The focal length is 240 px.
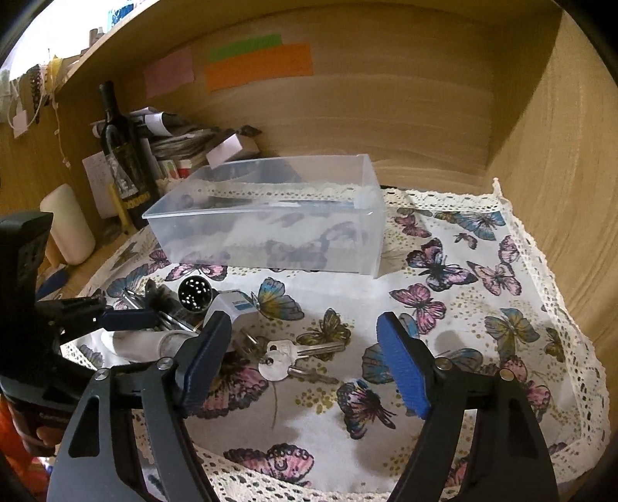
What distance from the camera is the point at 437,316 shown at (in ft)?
0.596

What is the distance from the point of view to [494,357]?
0.429 feet

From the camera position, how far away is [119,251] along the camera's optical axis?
1.033 feet

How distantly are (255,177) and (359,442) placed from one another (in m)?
0.354

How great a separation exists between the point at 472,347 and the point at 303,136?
40.0 centimetres

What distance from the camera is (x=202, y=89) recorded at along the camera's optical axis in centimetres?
35.6

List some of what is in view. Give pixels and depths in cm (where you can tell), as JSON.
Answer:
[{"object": "pale cap", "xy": [228, 304], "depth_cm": 16.3}, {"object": "lace-edged cloth", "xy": [482, 347]}, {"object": "dark bottle", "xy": [119, 154], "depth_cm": 27.4}, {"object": "black cylinder", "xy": [194, 293], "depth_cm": 19.9}, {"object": "white container", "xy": [69, 224]}, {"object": "clear plastic box", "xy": [270, 220]}]

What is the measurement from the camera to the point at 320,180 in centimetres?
34.7

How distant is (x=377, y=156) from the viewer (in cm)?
37.8

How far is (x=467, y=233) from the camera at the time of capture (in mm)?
262

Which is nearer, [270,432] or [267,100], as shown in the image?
[270,432]

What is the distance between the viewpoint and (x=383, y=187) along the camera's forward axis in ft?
1.224

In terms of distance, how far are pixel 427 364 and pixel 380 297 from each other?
0.462 feet

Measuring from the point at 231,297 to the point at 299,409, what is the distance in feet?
0.318

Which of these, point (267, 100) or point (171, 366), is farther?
point (267, 100)

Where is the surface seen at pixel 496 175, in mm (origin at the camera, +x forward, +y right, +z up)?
(277, 315, 131)

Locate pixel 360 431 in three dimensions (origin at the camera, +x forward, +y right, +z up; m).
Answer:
(0.119, 0.037, -0.112)

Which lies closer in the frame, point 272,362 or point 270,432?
point 270,432
